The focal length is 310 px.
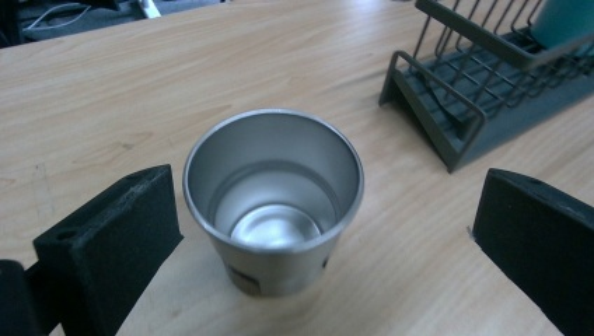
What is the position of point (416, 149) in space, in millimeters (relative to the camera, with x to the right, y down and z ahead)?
(102, -16, 260)

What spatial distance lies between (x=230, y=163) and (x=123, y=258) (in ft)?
0.351

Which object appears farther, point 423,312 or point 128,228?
point 423,312

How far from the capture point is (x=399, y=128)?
0.900 feet

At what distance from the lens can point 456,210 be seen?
22.4 centimetres

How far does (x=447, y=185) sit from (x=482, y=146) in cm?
4.5

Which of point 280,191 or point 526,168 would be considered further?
point 526,168

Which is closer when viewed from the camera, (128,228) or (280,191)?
(128,228)

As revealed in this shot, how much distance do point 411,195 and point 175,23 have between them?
34.1 centimetres

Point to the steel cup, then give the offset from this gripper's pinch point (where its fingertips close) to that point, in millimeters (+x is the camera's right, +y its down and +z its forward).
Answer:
(272, 203), offset (-27, 17, 100)

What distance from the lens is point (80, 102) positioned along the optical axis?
0.278m

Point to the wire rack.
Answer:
[482, 91]

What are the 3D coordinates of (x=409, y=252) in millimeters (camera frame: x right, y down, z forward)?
(75, 56, 202)

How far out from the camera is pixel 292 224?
0.210m

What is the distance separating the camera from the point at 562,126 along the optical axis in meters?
0.285

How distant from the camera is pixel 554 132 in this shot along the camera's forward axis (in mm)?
280

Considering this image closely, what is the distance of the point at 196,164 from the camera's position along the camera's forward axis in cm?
14.3

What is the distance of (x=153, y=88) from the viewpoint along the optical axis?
0.294 metres

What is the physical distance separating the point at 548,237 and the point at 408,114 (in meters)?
0.237
